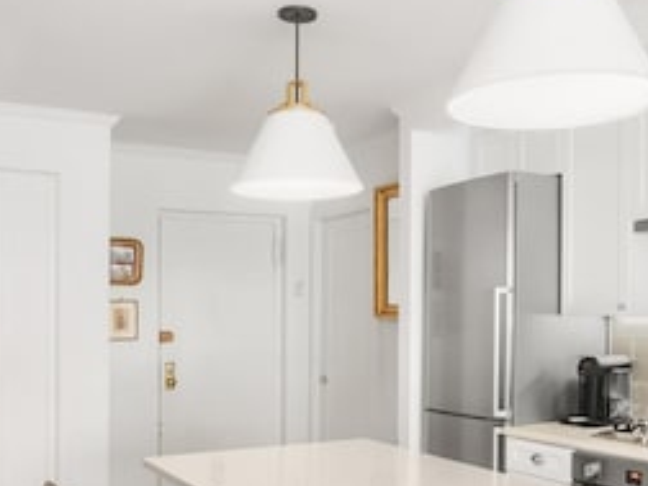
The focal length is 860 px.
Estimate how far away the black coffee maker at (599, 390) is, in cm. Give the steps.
Edges: (604, 355), (604, 425)
Real size: about 29.8 cm
Apparent size = 425 - 355 = 70 px
Distance = focal length * real size / apparent size = 860 * 29.8 / 70 = 366.1 cm
